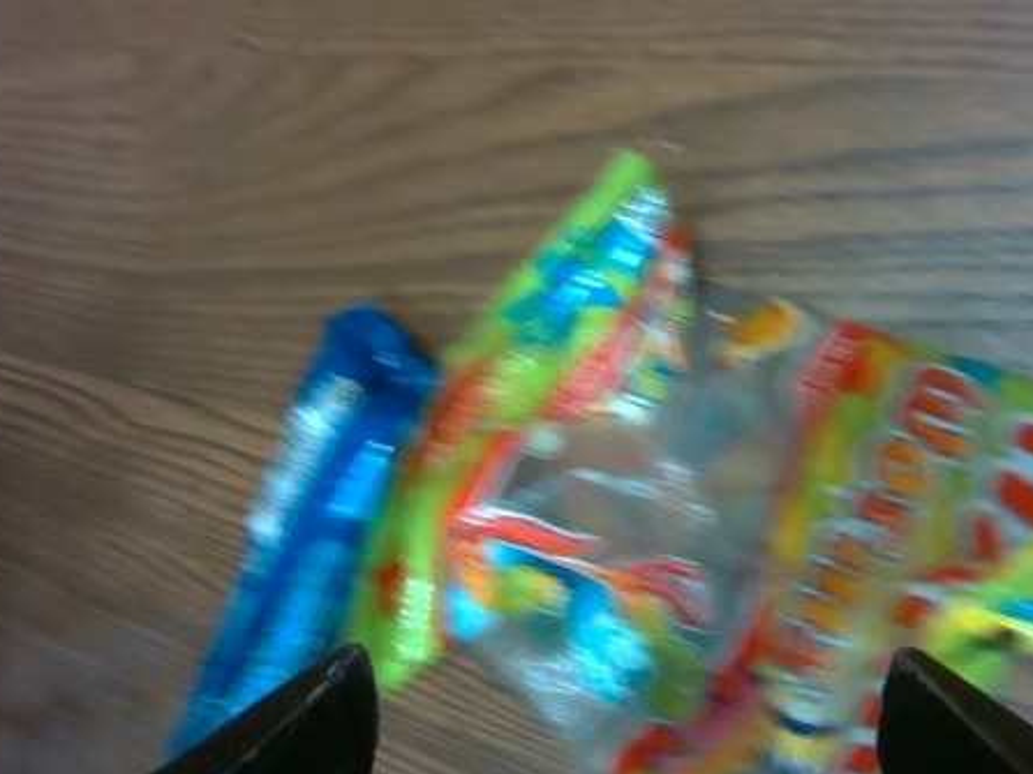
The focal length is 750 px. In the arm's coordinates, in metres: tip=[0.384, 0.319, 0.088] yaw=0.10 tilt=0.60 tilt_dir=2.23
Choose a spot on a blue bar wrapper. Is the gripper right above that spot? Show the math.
Blue bar wrapper: pixel (370, 380)
Spot straight below the gripper: (755, 582)
Offset right in the image ≈ -0.097 m
Offset up in the image ≈ 0.050 m
Image right, in the arm's axes = (cos(yaw), sin(yaw)) = (cos(0.10), sin(0.10)) = (0.995, 0.100)
Image up, in the arm's axes = (-sin(yaw), cos(yaw)) = (-0.100, 0.995)
Move = offset right × image right + offset up × image up = -0.097 × (0.995, 0.100) + 0.050 × (-0.100, 0.995) = (-0.102, 0.040) m
Goal = tip + move = (0.384, 0.319) + (-0.102, 0.040) = (0.282, 0.359) m
Distance to move = √((-0.102)² + 0.040²) = 0.110 m
Lined up (within 0.02 m)? 0.110 ≥ 0.02, so no
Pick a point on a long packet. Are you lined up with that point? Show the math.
Long packet: pixel (740, 495)
Spot straight below the gripper: (755, 582)
Offset right in the image ≈ -0.004 m
Offset up in the image ≈ 0.021 m
Image right, in the arm's axes = (cos(yaw), sin(yaw)) = (cos(0.10), sin(0.10)) = (0.995, 0.100)
Image up, in the arm's axes = (-sin(yaw), cos(yaw)) = (-0.100, 0.995)
Move = offset right × image right + offset up × image up = -0.004 × (0.995, 0.100) + 0.021 × (-0.100, 0.995) = (-0.006, 0.020) m
Goal = tip + move = (0.384, 0.319) + (-0.006, 0.020) = (0.378, 0.339) m
Distance to move = √((-0.006)² + 0.020²) = 0.021 m
Lined up (within 0.02 m)? 0.021 ≥ 0.02, so no
